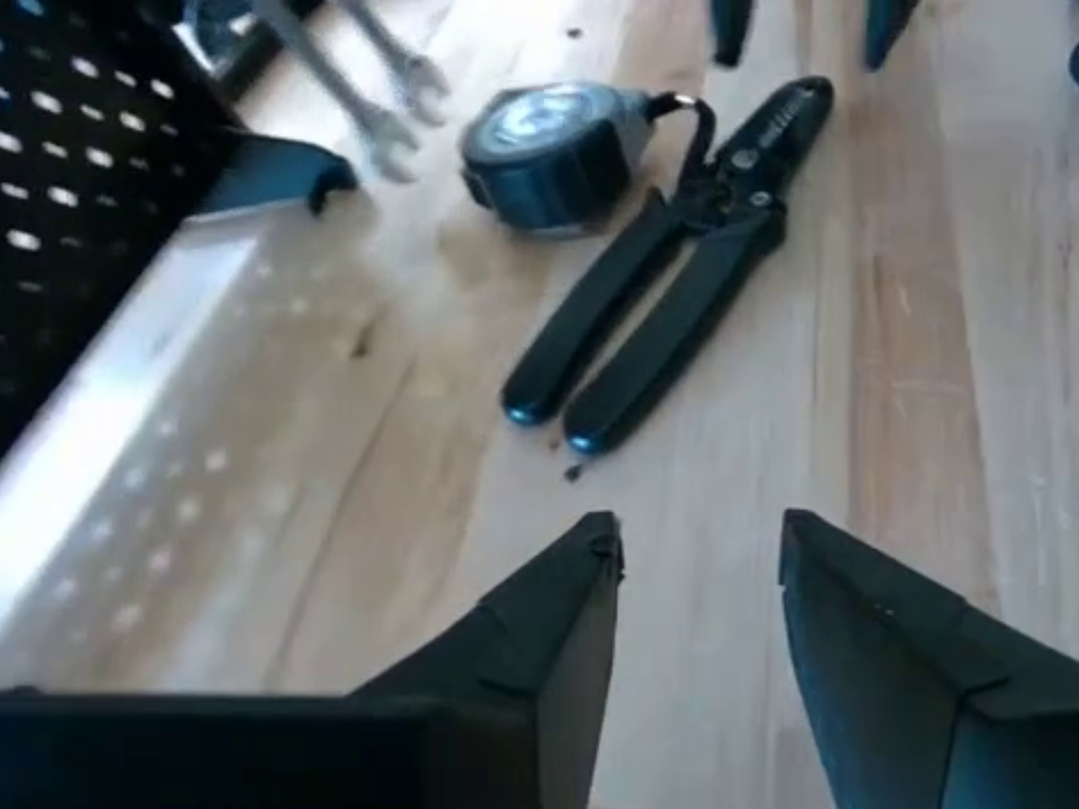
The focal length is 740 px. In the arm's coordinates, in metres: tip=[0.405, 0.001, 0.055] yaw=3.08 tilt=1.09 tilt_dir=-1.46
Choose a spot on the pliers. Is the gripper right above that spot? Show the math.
Pliers: pixel (709, 298)
Going straight down, the gripper lands at: (783, 687)
Error right in the picture ≈ -0.005 m
Error up in the picture ≈ 0.107 m
Picture right, in the arm's axes = (cos(yaw), sin(yaw)) = (cos(3.08), sin(3.08)) = (-0.998, 0.062)
Picture up, in the arm's axes = (-sin(yaw), cos(yaw)) = (-0.062, -0.998)
Move = error right × picture right + error up × picture up = -0.005 × (-0.998, 0.062) + 0.107 × (-0.062, -0.998) = (-0.002, -0.107) m
Target = tip + move = (0.405, 0.001) + (-0.002, -0.107) = (0.403, -0.106) m
Length of the move = √((-0.002)² + (-0.107)²) = 0.107 m
Lined up (within 0.02 m)? 0.107 ≥ 0.02, so no
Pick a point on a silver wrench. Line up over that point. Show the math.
Silver wrench: pixel (376, 129)
Going straight down, the gripper lands at: (783, 687)
Error right in the picture ≈ -0.168 m
Error up in the picture ≈ 0.302 m
Picture right, in the arm's axes = (cos(yaw), sin(yaw)) = (cos(3.08), sin(3.08)) = (-0.998, 0.062)
Picture up, in the arm's axes = (-sin(yaw), cos(yaw)) = (-0.062, -0.998)
Move = error right × picture right + error up × picture up = -0.168 × (-0.998, 0.062) + 0.302 × (-0.062, -0.998) = (0.149, -0.312) m
Target = tip + move = (0.405, 0.001) + (0.149, -0.312) = (0.554, -0.311) m
Length of the move = √(0.149² + (-0.312)²) = 0.346 m
Lined up already (within 0.02 m)? 0.346 ≥ 0.02, so no
